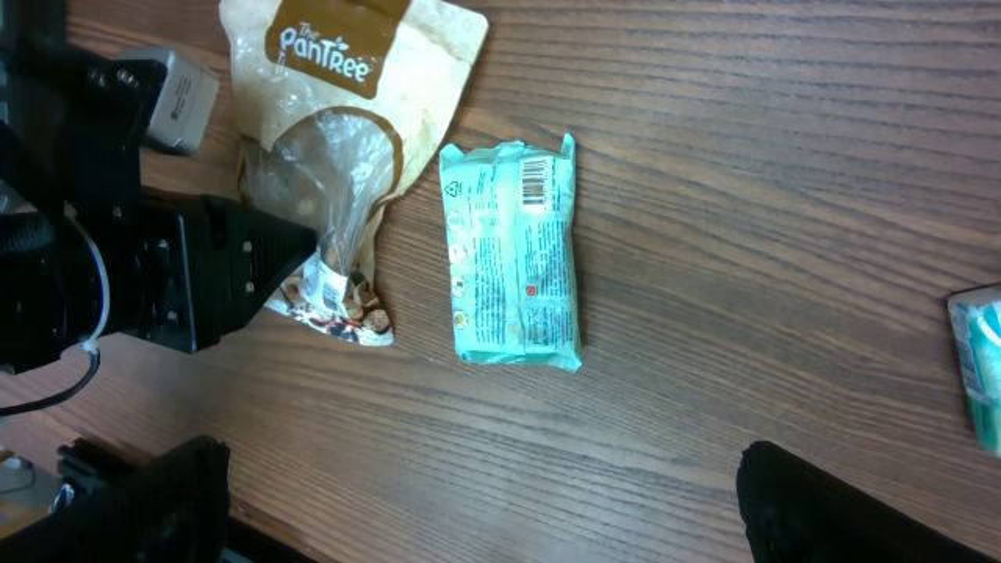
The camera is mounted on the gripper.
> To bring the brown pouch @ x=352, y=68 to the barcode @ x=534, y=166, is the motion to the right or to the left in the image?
Right.
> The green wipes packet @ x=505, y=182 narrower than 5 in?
Yep.
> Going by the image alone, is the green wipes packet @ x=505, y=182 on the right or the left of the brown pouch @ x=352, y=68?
Right.
